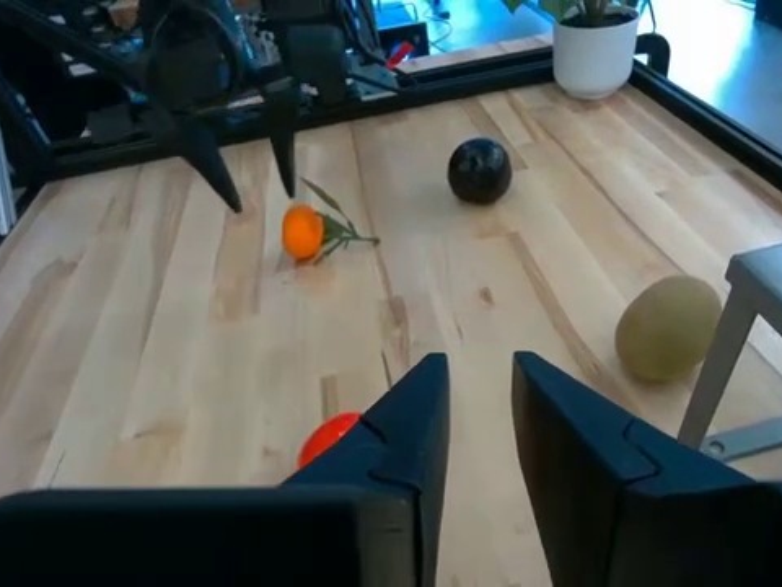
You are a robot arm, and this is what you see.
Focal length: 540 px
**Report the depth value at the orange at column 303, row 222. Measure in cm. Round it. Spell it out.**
forty-three centimetres

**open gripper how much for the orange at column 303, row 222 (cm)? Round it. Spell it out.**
three centimetres

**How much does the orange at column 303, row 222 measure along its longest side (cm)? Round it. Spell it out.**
five centimetres

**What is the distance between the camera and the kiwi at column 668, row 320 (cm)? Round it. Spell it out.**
thirty centimetres

